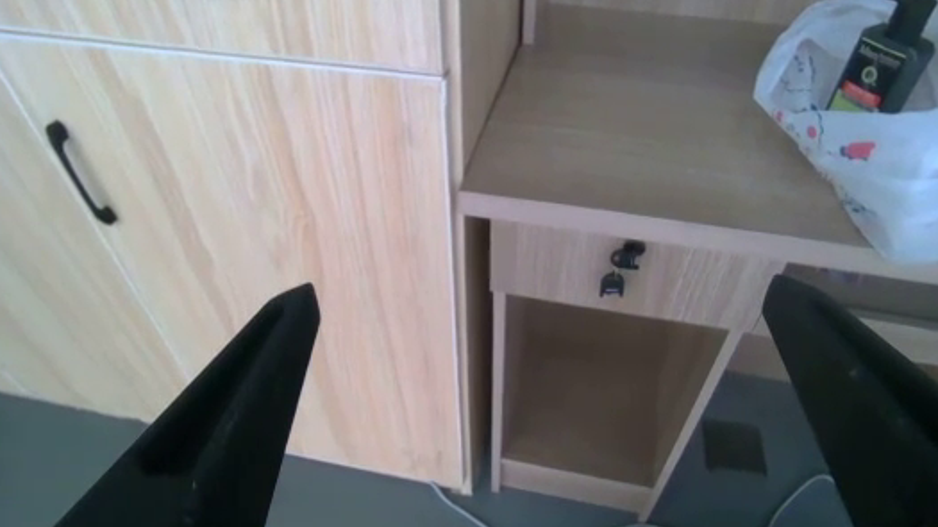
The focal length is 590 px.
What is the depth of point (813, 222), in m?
0.535
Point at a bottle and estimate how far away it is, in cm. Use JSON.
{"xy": [890, 56], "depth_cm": 56.3}
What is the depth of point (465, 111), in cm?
52.9
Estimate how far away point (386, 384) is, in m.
0.816
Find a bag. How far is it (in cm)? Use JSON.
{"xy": [919, 163], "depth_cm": 45.9}
